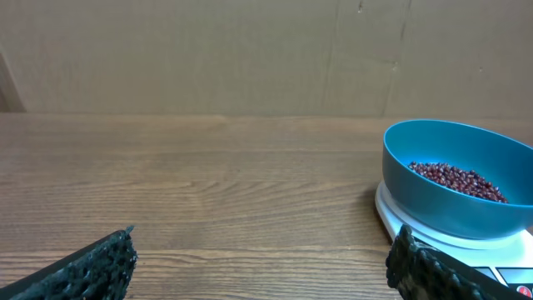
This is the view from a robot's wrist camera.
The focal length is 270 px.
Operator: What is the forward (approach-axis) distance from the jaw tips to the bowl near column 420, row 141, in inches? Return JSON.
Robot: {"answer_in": 10.2}
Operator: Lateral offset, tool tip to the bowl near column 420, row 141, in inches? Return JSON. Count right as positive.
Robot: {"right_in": 8.1}
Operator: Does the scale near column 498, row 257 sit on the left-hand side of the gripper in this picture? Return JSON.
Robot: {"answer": false}
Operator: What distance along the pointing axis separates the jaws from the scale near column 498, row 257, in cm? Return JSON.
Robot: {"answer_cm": 12.2}
